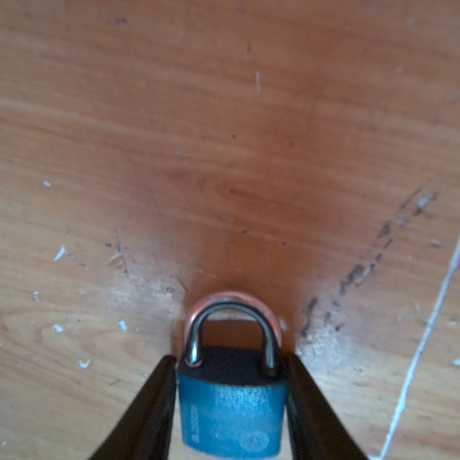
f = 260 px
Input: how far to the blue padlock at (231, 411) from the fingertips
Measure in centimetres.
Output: 1.2 cm
